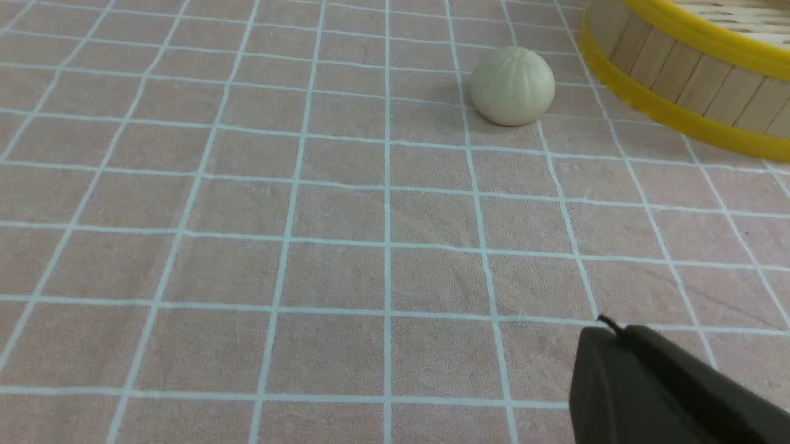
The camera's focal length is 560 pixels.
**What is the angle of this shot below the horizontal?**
roughly 47°

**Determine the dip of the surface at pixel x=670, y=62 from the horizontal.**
roughly 89°

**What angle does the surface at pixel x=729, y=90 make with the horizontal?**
roughly 89°

